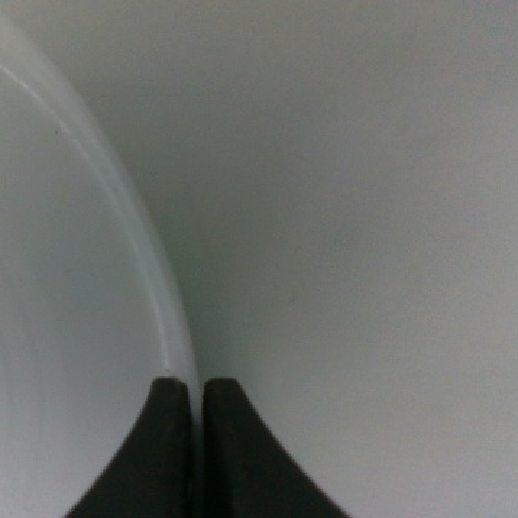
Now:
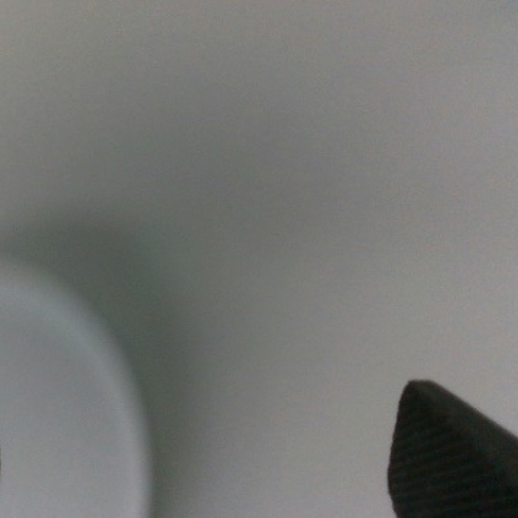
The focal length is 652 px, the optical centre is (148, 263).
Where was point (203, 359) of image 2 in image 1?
[234, 261]
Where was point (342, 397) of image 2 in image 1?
[426, 306]
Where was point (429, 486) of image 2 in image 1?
on the gripper
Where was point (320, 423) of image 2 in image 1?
[394, 341]
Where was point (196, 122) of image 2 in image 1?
out of view
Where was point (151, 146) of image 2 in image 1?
out of view
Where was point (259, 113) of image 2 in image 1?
out of view
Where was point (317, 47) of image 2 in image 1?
out of view
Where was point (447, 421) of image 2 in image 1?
on the gripper
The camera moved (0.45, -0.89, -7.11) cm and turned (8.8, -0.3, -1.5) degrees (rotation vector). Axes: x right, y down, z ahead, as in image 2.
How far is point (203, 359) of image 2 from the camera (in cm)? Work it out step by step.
In image 1: (234, 261)
Lens distortion: small
With the camera's turn undone = (234, 261) rotated by (-8.8, 0.3, 1.5) degrees = (237, 364)
Shift in x = 237 - 203 = 34 px
Pixels from centre = 237 - 148 = 89 px
Depth = (focal length * move right - pixels from centre * move ahead) / shift = (652 * 0.45 - 89 * (-7.11)) / 34 = (293.4 - (-632.79)) / 34 = 926.19 / 34 = 27.2 cm
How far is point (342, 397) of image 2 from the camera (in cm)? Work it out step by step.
In image 1: (426, 306)
Lens distortion: small
With the camera's turn undone = (426, 306) rotated by (-8.8, 0.3, 1.5) degrees = (434, 416)
Shift in x = 434 - 342 = 92 px
Pixels from centre = 434 - 148 = 286 px
Depth = (focal length * move right - pixels from centre * move ahead) / shift = (652 * 0.45 - 286 * (-7.11)) / 92 = (293.4 - (-2033.46)) / 92 = 2326.86 / 92 = 25.3 cm
